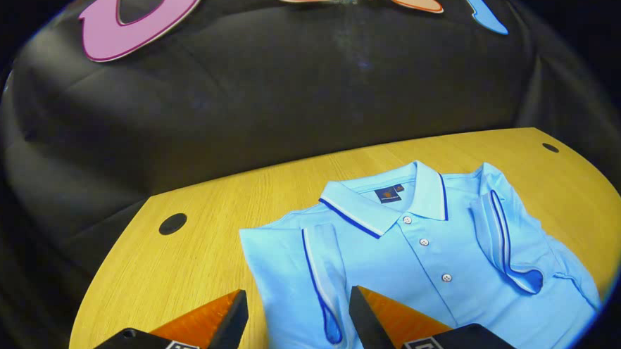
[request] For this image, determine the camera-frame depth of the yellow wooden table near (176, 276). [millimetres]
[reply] 187
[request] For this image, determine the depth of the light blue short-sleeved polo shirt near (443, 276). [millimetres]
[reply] 149
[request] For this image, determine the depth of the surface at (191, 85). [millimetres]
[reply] 284
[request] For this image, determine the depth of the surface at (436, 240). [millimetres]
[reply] 184
